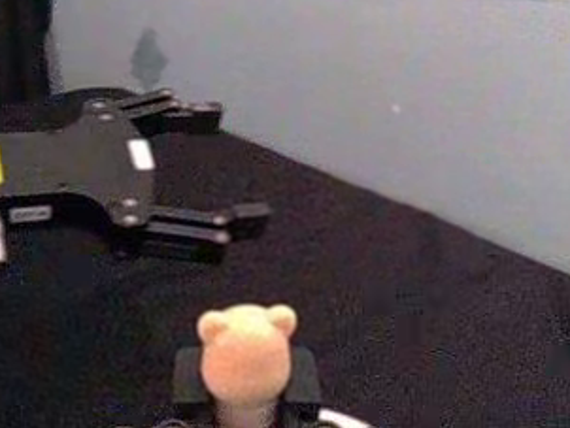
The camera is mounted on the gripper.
Query: Relative to the camera, is the spot at pixel x=474, y=27 farther off than the spot at pixel x=55, y=61? Return a boolean.
Result: false
Query: What distance separates the spot at pixel x=476, y=274 from the camera? In m, please. Just the number.
Result: 0.52
Query: How much depth separates the spot at pixel x=419, y=329 from the spot at pixel x=318, y=232? In m, please. Just the number.
Result: 0.10
Query: Which of these two is further from the camera: the spot at pixel x=51, y=315, the spot at pixel x=23, y=246?
Result: spot at pixel x=23, y=246
Query: How far are the spot at pixel x=318, y=232 and the spot at pixel x=23, y=246 from each other? In m, please. Just the number.
Result: 0.22
